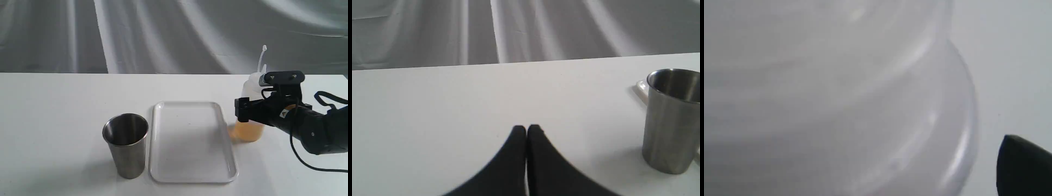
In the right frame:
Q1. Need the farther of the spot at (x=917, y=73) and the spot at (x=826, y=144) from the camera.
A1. The spot at (x=917, y=73).

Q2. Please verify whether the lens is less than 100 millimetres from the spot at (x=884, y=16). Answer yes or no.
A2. No.

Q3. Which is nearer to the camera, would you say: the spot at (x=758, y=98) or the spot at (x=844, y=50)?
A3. The spot at (x=758, y=98).

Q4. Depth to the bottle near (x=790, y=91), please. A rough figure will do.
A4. 248 millimetres.

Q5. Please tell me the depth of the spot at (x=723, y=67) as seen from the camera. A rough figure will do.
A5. 259 millimetres.

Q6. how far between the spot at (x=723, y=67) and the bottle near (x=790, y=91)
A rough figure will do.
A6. 61 millimetres.

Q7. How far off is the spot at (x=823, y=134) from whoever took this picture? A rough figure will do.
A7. 228 millimetres.

